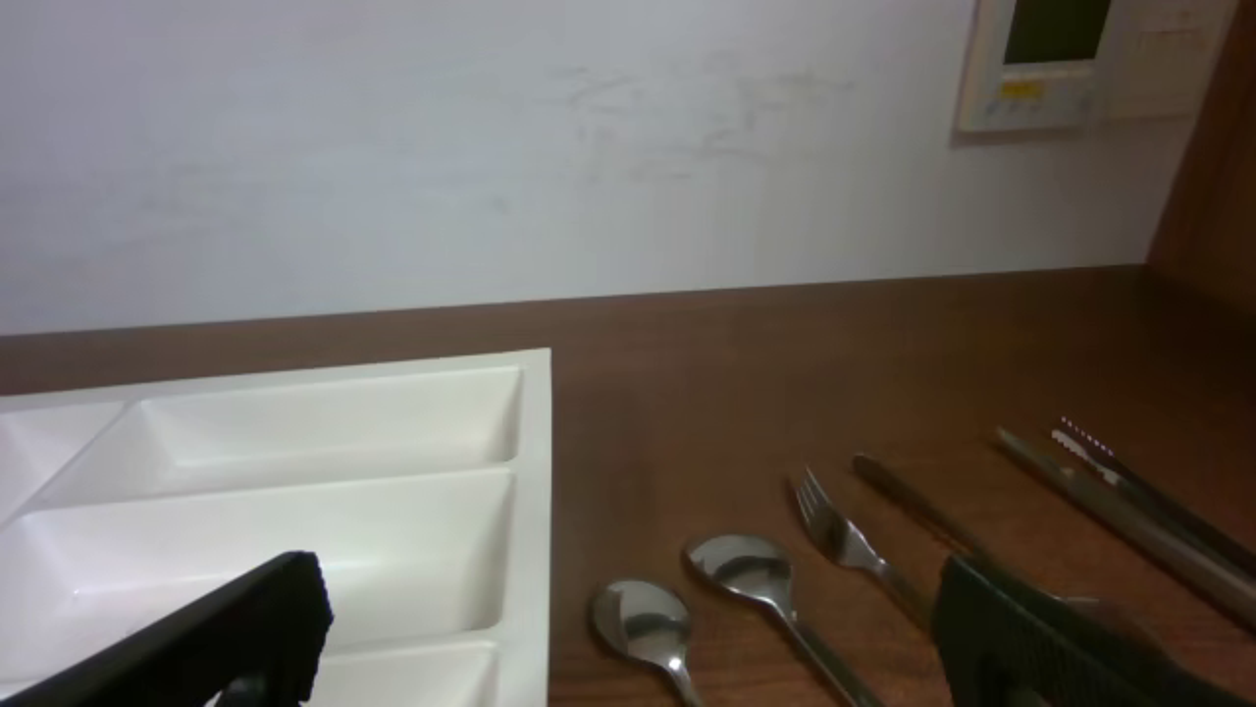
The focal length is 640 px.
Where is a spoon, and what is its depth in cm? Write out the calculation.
Position in the image: (638, 615)
Endpoints: (640, 660), (683, 604)
Size in pixels = √((683 − 640)² + (660 − 604)²) = 71 px
True size ≈ 3.3 cm
Depth = focal length × true size ÷ size in pixels = 640 × 3.3 ÷ 71 = 29.7 cm
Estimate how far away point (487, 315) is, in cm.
59.8
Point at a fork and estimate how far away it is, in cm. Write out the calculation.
Position in the image: (838, 541)
Endpoints: (795, 487), (924, 632)
Size in pixels = √((924 − 795)² + (632 − 487)²) = 194 px
True size ≈ 10.0 cm
Depth = focal length × true size ÷ size in pixels = 640 × 10.0 ÷ 194 = 33.0 cm
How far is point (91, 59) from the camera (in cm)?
50.5
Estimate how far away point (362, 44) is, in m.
0.51
